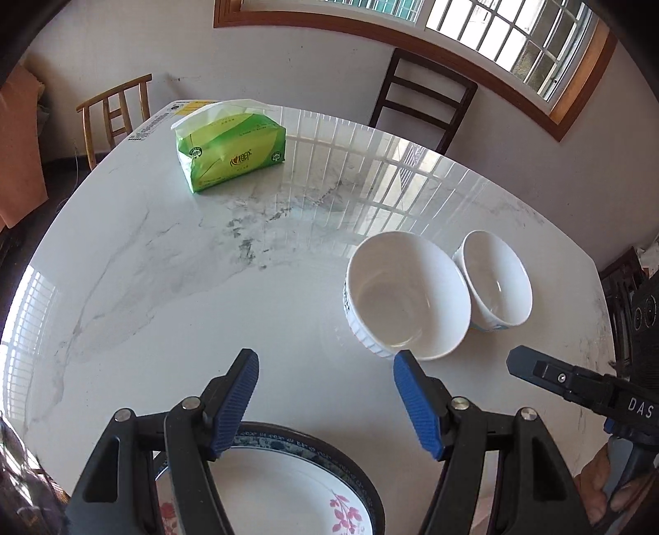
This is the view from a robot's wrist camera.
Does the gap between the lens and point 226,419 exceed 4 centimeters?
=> yes
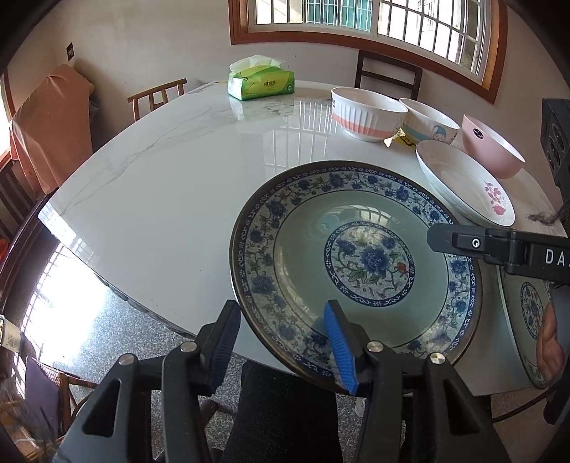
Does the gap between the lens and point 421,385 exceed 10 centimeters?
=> no
